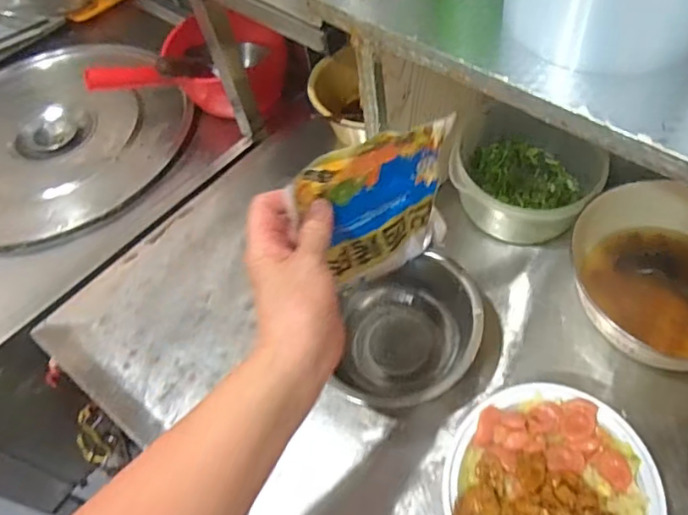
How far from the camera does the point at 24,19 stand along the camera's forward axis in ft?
3.37

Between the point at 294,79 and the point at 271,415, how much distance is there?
0.61 metres

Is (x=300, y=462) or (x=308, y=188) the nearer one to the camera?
(x=308, y=188)

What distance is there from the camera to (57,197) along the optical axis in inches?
33.04

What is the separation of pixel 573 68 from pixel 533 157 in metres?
0.26

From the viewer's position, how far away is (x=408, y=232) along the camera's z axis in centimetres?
45.6

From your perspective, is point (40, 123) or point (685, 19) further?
point (40, 123)

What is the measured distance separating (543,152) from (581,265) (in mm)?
165

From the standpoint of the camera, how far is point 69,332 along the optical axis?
25.51 inches

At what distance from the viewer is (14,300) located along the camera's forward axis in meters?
0.72

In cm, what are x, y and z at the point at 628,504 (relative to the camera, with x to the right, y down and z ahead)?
(22.3, 19.3, 43.6)

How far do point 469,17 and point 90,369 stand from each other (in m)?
0.52

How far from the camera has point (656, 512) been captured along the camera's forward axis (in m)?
0.43

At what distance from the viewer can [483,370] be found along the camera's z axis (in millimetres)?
568

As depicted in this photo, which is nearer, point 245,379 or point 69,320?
point 245,379

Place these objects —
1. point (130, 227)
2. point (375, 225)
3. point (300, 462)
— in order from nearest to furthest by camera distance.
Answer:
point (375, 225) < point (300, 462) < point (130, 227)

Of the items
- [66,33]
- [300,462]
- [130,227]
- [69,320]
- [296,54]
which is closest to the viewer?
[300,462]

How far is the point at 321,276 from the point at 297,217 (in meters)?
0.06

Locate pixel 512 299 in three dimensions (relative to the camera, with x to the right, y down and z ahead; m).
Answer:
(0.192, 0.047, 0.630)

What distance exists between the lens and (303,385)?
1.141 ft

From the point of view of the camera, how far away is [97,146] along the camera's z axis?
86.2 cm

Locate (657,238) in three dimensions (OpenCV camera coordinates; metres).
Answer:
(0.338, -0.020, 0.574)
